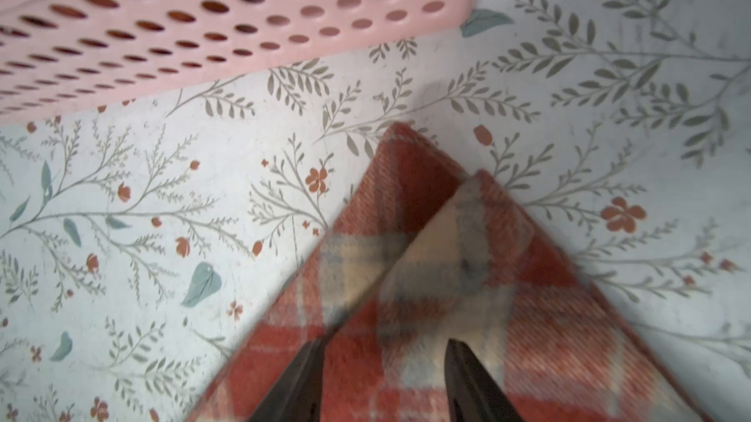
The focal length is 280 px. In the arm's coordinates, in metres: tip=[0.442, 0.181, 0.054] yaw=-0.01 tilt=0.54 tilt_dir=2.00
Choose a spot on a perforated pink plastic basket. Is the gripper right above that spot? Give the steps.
Perforated pink plastic basket: at (118, 27)
Where the gripper would land: (416, 308)
Offset right in the image ≈ -0.104 m
Offset up in the image ≈ 0.111 m
Image right, in the arm's axes = (cos(yaw), sin(yaw)) = (cos(-0.01), sin(-0.01)) = (1.000, -0.010)
Image up, in the arm's axes = (-sin(yaw), cos(yaw)) = (0.010, 1.000)
Move = offset right × image right + offset up × image up = -0.104 × (1.000, -0.010) + 0.111 × (0.010, 1.000) = (-0.103, 0.112) m
Goal = tip + move = (0.442, 0.181) + (-0.103, 0.112) = (0.339, 0.293) m
Length of the move = √((-0.103)² + 0.112²) = 0.152 m
Lined up (within 0.02 m)? 0.152 ≥ 0.02, so no
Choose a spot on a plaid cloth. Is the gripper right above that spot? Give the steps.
Plaid cloth: at (432, 251)
Where the gripper would land: (416, 308)
Offset right in the image ≈ 0.010 m
Offset up in the image ≈ 0.030 m
Image right, in the arm's axes = (cos(yaw), sin(yaw)) = (cos(-0.01), sin(-0.01)) = (1.000, -0.010)
Image up, in the arm's axes = (-sin(yaw), cos(yaw)) = (0.010, 1.000)
Move = offset right × image right + offset up × image up = 0.010 × (1.000, -0.010) + 0.030 × (0.010, 1.000) = (0.010, 0.030) m
Goal = tip + move = (0.442, 0.181) + (0.010, 0.030) = (0.452, 0.211) m
Length of the move = √(0.010² + 0.030²) = 0.032 m
Lined up (within 0.02 m)? 0.032 ≥ 0.02, so no
